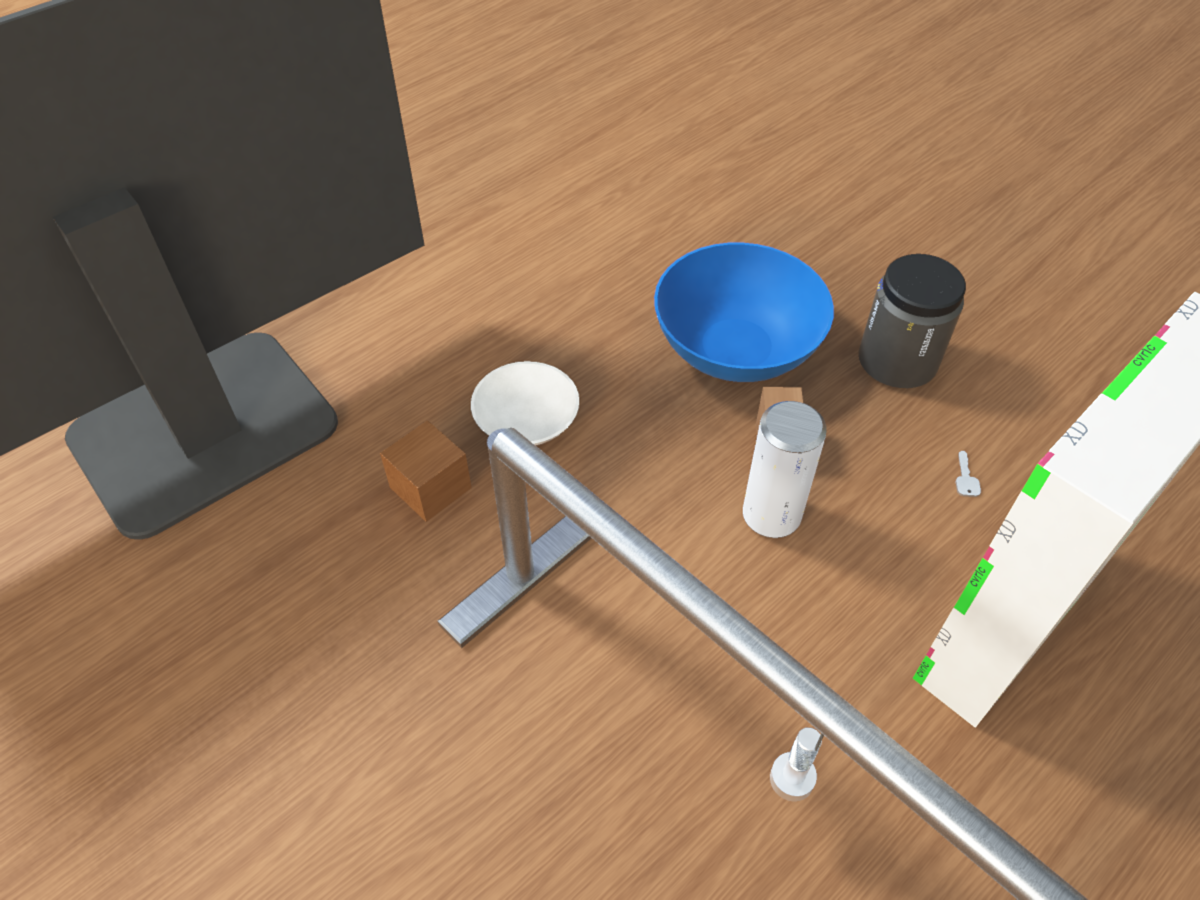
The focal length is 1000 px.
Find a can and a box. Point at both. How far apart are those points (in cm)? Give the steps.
Can: at (783, 468), depth: about 80.9 cm
Box: at (1071, 519), depth: about 58.6 cm
Offset across the image: about 13.0 cm
Depth offset = 80.9 - 58.6 = 22.3 cm
Straight-line distance = sqrt(offset across the image^2 + depth offset^2) = sqrt(13.0^2 + 22.3^2) = 25.8 cm
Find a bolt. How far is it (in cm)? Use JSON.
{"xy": [796, 767], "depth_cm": 66.2}
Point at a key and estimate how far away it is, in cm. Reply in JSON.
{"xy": [966, 480], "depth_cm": 93.0}
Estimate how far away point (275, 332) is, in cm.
105.0
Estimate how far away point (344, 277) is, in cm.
95.4
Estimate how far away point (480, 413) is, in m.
0.961
